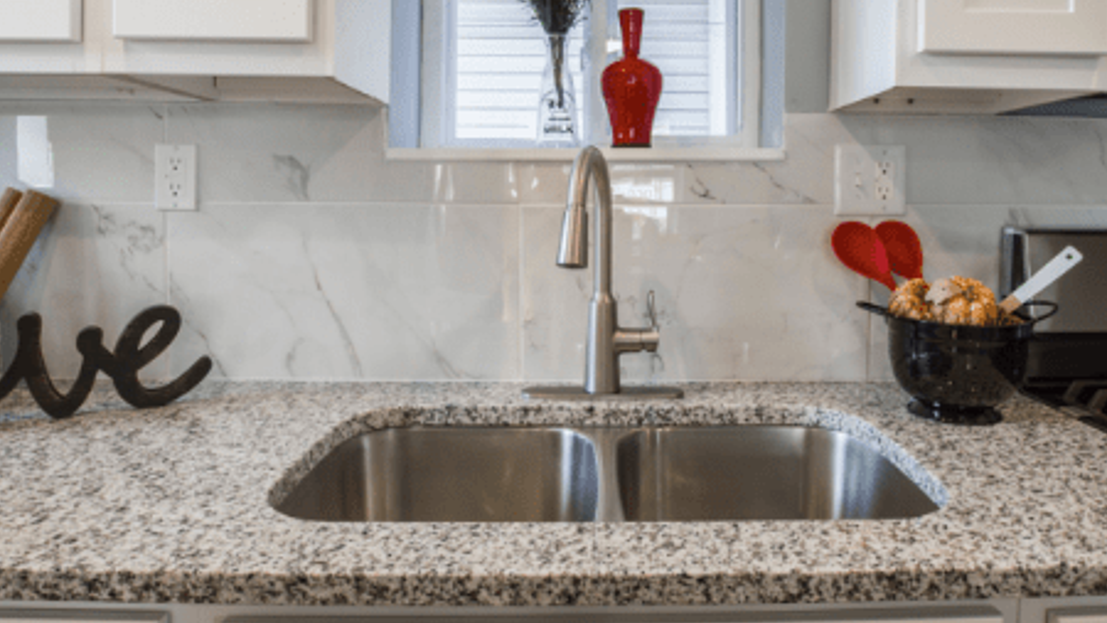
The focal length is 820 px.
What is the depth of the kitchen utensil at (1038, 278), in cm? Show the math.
Endpoints: (1003, 311), (1078, 249)
Physical size ≈ 13.5 cm
Size in the image = √((1078 - 1003)² + (311 - 249)²) = 97 px
Distance from the camera = focal length × physical size / size in the image = 820 × 13.5 / 97 = 114.1 cm
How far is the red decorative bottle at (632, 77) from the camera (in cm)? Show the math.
Endpoints: (632, 7), (632, 148)
Physical size ≈ 22.6 cm
Size in the image = 148 - 7 = 141 px
Distance from the camera = focal length × physical size / size in the image = 820 × 22.6 / 141 = 131.4 cm
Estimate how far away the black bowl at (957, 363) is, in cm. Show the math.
Endpoints: (855, 304), (1036, 322)
Physical size ≈ 23.8 cm
Size in the image = √((1036 - 855)² + (322 - 304)²) = 182 px
Distance from the camera = focal length × physical size / size in the image = 820 × 23.8 / 182 = 107.2 cm
